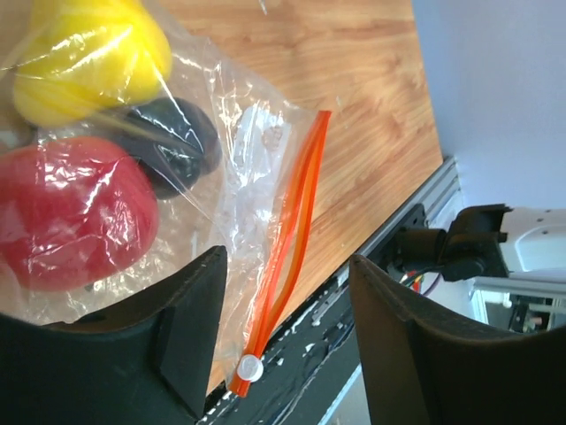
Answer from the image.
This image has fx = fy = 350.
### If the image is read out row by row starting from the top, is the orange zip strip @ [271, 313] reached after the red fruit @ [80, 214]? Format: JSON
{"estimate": "yes"}

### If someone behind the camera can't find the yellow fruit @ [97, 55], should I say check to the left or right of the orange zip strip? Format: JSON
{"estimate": "left"}

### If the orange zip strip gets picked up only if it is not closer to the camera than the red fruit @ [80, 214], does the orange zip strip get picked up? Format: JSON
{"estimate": "yes"}

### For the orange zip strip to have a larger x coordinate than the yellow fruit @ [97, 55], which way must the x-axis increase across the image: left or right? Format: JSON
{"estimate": "right"}

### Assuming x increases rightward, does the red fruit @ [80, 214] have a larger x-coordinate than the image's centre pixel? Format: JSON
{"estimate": "no"}

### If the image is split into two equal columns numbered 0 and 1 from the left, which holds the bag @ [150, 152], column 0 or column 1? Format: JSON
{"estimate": "column 0"}

